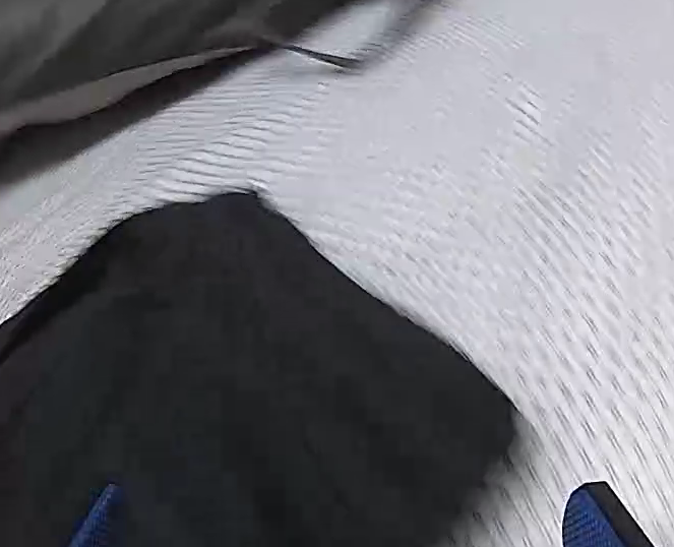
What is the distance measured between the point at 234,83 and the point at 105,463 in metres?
0.384

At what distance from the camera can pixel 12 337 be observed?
34.9 centimetres

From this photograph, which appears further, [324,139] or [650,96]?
[324,139]

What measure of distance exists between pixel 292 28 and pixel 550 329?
1.279 feet

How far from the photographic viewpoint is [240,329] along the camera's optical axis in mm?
249

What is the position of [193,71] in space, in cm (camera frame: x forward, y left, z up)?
(60.0, 14.3, 20.5)

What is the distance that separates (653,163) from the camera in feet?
0.837

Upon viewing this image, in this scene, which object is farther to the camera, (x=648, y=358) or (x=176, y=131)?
(x=176, y=131)

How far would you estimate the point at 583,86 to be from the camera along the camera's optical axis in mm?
318

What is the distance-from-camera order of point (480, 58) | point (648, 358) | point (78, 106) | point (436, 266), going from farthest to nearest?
point (78, 106)
point (480, 58)
point (436, 266)
point (648, 358)

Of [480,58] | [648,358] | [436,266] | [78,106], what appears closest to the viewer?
[648,358]

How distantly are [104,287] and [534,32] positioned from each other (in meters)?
0.312

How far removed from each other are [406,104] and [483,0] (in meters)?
0.145

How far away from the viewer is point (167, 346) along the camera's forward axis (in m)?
0.256

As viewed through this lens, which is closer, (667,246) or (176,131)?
(667,246)

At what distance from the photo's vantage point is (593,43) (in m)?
0.345

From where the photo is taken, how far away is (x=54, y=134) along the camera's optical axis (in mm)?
674

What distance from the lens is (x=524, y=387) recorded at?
20.4 cm

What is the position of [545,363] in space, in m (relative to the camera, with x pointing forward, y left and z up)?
(0.209, -0.073, -0.031)

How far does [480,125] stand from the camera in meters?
0.332

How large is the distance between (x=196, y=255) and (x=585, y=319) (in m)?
0.180

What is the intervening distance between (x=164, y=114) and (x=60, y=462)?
38.8 cm

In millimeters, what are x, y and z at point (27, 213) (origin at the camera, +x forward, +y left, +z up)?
(549, 295, 62)
